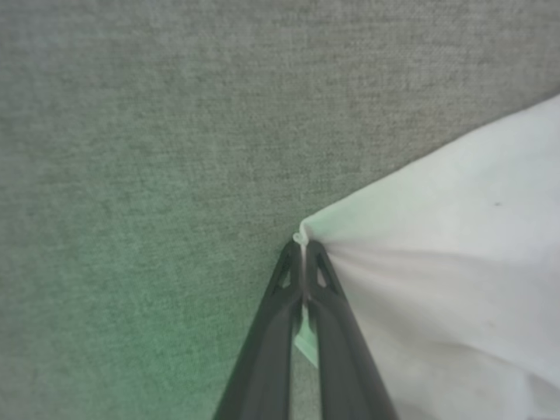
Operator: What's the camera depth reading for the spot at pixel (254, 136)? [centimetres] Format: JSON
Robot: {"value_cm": 7.7}
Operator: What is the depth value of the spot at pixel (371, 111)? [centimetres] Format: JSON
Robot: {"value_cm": 7.6}
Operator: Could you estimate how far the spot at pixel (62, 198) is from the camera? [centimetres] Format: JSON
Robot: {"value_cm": 8.1}
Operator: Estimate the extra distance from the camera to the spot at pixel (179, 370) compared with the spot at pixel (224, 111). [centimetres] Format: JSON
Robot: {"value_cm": 2.4}
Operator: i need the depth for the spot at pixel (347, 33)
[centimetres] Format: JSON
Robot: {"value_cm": 7.0}
